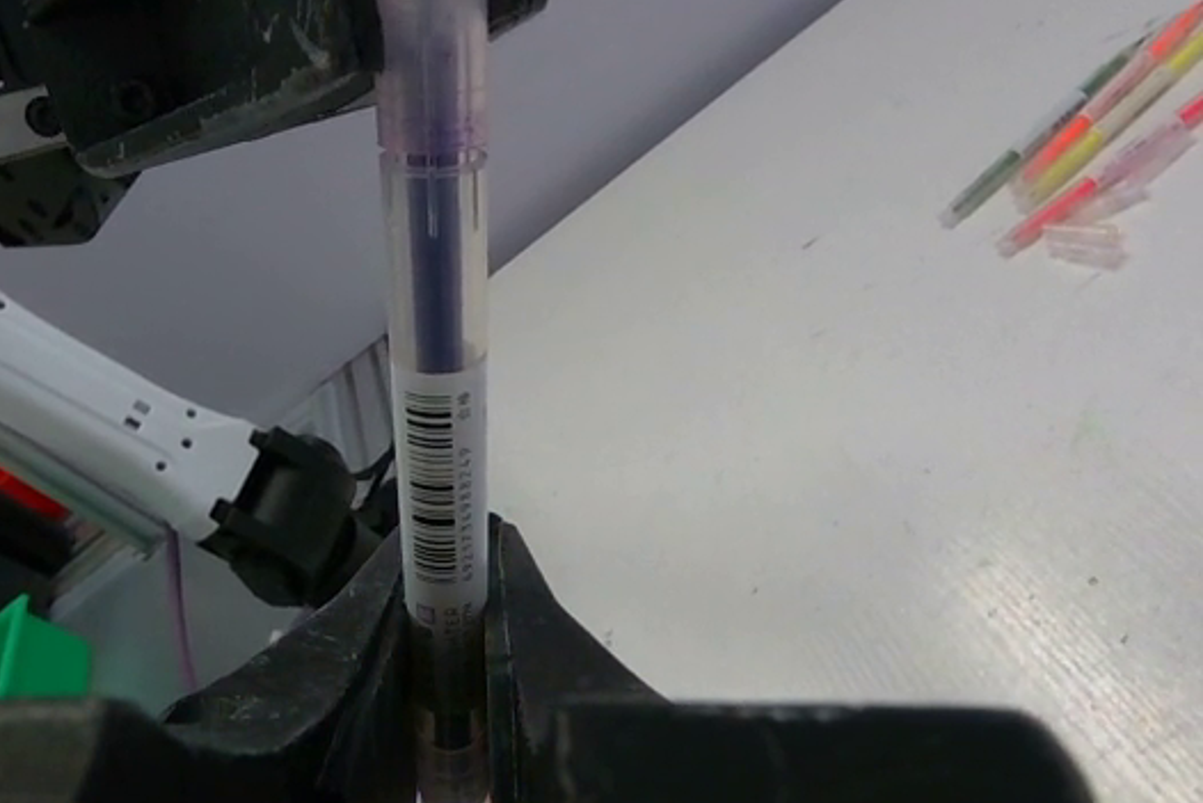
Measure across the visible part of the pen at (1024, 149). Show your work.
Real size ~ 14.7 cm
Opposite edges: (942, 224), (1142, 43)
Size in the image = sqrt((1142 - 942)**2 + (224 - 43)**2) = 270 px
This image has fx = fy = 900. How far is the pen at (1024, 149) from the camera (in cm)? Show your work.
Distance from the camera = focal length * real size / size in the image = 900 * 14.7 / 270 = 49.0 cm
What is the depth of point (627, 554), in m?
0.511
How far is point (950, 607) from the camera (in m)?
0.386
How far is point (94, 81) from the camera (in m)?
0.128
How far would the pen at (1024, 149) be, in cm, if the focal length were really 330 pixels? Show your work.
Distance from the camera = focal length * real size / size in the image = 330 * 14.7 / 270 = 18.0 cm
